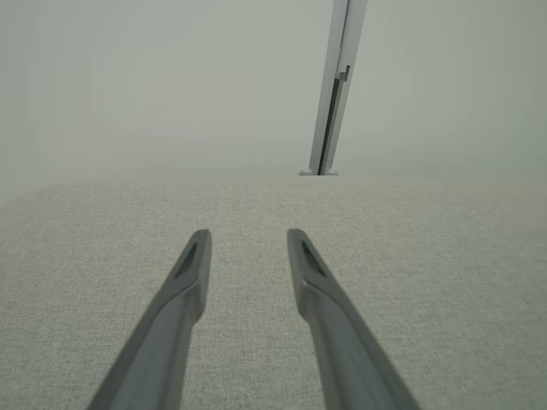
### Is the point at column 199, row 160 set back farther from the camera than the point at column 239, row 352?
1. No
2. Yes
2.

### How far does the point at column 107, row 140 sit from the point at column 199, row 160?
1. 4.7 in
2. 9.6 in
3. 19.7 in
4. 2.3 in
2.

### The point at column 336, row 315: less than 1.5 in from camera?
1. Yes
2. No
2.

